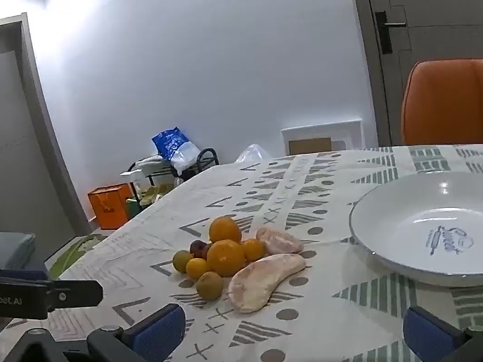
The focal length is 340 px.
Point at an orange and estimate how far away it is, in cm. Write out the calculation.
Position in the image: (223, 228)
Edges: (208, 229), (240, 229)
Span in the image = 240 − 208 = 32 px
Physical span ≈ 3.7 cm
Distance = focal length × physical span ÷ span in the image = 340 × 3.7 ÷ 32 = 39.3 cm
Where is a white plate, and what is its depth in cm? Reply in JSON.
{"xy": [442, 228], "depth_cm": 34.2}
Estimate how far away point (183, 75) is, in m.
1.899
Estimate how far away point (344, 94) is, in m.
1.716
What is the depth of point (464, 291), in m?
0.258
